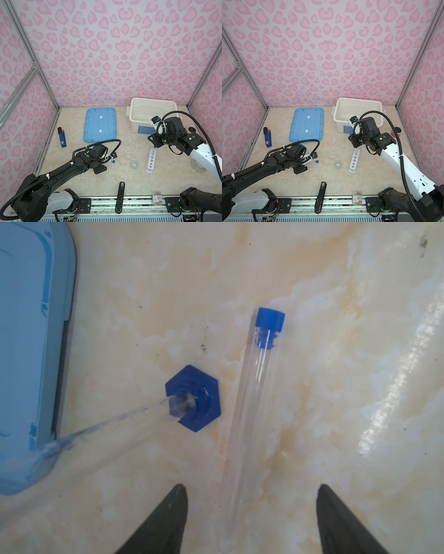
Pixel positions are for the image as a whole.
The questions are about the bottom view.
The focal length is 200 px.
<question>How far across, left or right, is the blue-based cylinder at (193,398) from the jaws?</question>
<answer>4 cm left</answer>
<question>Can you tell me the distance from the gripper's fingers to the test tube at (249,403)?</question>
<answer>5 cm</answer>
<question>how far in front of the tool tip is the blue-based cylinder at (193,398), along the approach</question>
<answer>5 cm</answer>
